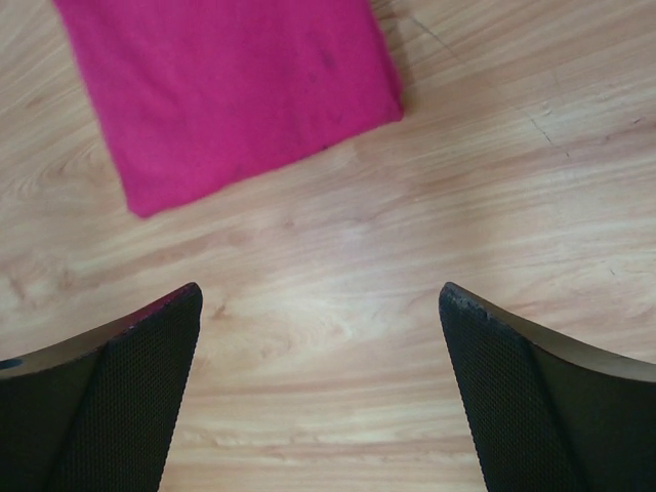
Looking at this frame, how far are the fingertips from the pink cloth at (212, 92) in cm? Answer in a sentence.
The fingertips are 18.9 centimeters from the pink cloth at (212, 92).
